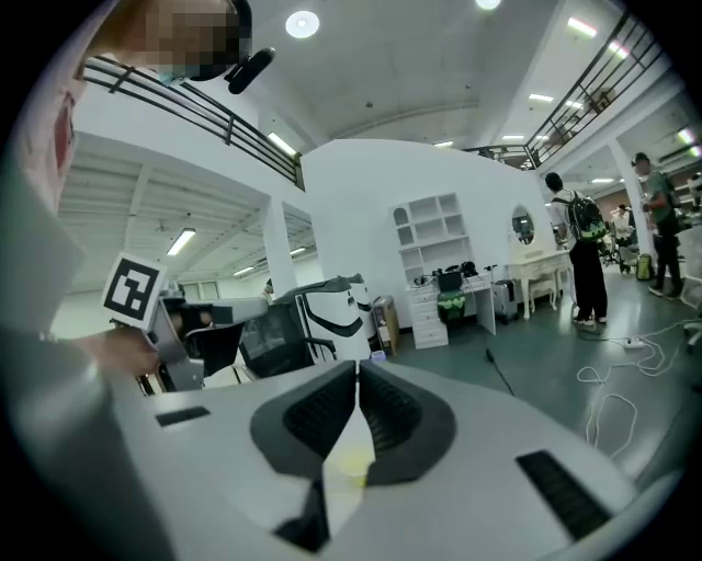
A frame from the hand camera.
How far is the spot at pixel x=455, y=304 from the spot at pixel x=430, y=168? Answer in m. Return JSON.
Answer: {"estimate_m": 2.00}
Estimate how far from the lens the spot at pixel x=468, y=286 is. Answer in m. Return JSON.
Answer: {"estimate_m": 1.61}
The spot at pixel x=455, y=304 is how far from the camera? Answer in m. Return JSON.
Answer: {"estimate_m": 1.57}
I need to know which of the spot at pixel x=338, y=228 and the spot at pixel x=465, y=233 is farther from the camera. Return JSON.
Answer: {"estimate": "spot at pixel x=338, y=228"}
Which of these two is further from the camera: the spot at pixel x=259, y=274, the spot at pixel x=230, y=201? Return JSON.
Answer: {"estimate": "spot at pixel x=259, y=274"}
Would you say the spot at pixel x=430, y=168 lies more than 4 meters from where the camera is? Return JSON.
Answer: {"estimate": false}
